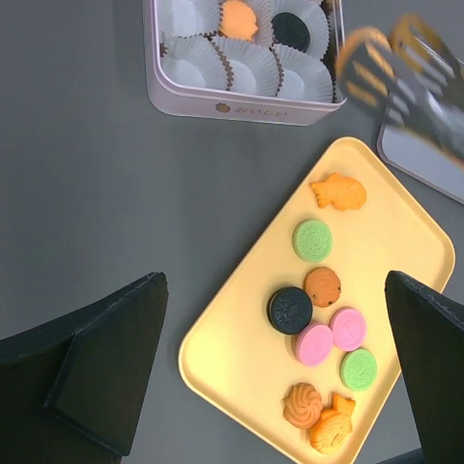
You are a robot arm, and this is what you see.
Sliding the yellow tray at [239, 362] over to the black cookie at [290, 28] would move it in the image in this vertical direction: up.
For horizontal centring in the image, the orange swirl cookie at [303, 403] has to move to the left.
the on-screen vertical direction for getting the black cookie at [290, 28] to the orange swirl cookie at [303, 403] is down
